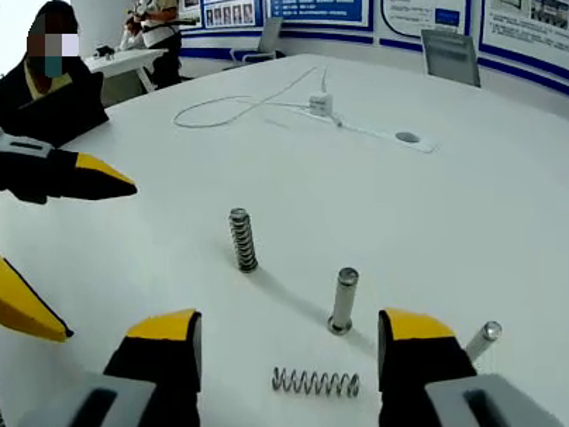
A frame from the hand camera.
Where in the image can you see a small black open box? This image doesn't seem to have a small black open box in it.
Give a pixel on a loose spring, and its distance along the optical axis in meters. (314, 382), 0.16 m
